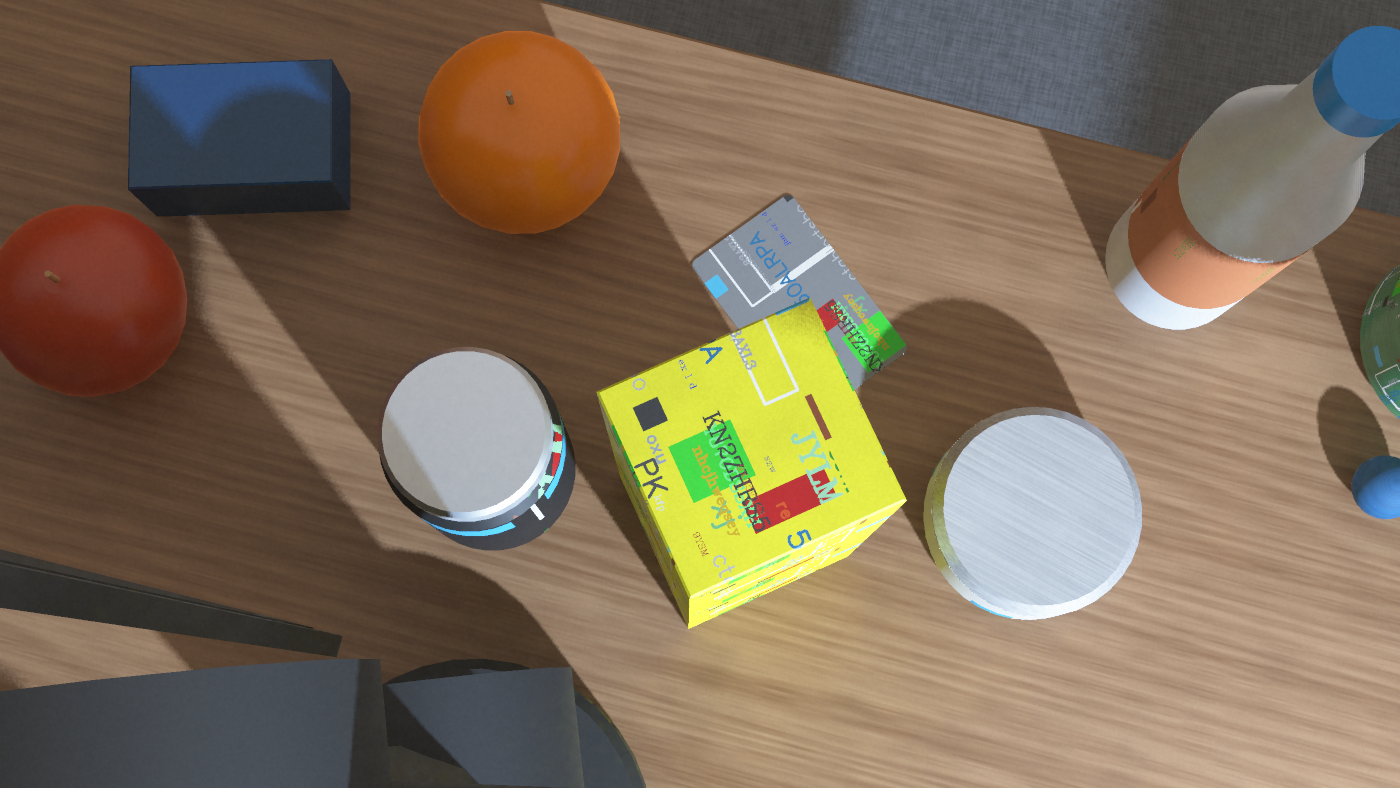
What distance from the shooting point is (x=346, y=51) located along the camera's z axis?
0.778 metres

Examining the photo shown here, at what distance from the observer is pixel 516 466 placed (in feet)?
2.091

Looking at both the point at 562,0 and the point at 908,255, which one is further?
the point at 562,0

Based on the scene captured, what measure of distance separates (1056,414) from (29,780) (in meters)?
0.489

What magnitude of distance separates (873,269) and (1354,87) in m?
0.261

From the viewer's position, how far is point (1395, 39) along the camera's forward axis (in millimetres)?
539

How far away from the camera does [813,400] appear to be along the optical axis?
54.6 cm

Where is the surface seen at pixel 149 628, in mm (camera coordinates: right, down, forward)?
(-133, 56, 426)

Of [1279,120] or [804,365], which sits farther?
[1279,120]

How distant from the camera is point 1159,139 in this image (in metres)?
1.404

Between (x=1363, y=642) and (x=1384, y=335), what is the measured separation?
0.420 feet

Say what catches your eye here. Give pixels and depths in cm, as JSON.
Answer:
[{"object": "jar", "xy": [476, 448], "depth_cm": 63.8}, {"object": "card", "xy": [794, 272], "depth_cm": 76.1}]

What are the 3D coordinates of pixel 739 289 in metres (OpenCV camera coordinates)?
(0.017, -0.045, 0.760)

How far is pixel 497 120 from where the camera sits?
2.276 ft

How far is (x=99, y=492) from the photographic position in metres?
0.743

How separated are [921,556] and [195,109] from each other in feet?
1.160

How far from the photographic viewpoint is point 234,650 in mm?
732

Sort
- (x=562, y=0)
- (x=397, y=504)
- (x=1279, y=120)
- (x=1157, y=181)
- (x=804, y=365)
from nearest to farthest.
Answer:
(x=804, y=365) < (x=1279, y=120) < (x=1157, y=181) < (x=397, y=504) < (x=562, y=0)
